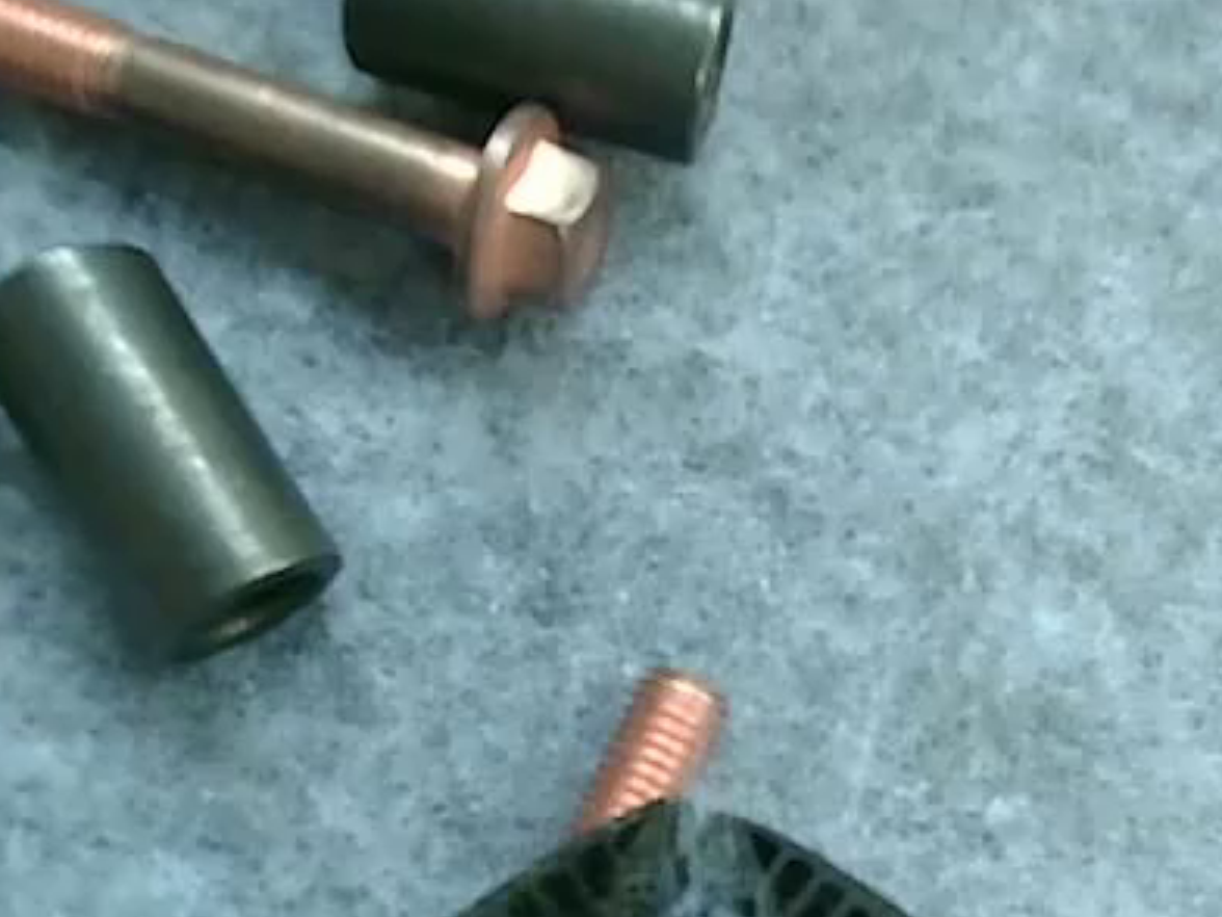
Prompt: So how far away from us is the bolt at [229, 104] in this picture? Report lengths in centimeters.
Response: 12.9

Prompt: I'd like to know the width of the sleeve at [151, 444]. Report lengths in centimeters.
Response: 1.7

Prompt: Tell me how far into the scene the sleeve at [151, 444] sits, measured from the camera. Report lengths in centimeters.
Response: 11.9

